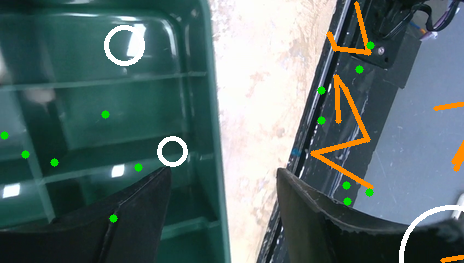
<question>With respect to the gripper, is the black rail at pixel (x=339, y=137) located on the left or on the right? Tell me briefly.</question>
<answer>Right, as far as I can tell.</answer>
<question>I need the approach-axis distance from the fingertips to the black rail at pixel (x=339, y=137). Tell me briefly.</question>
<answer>About 13cm.</answer>
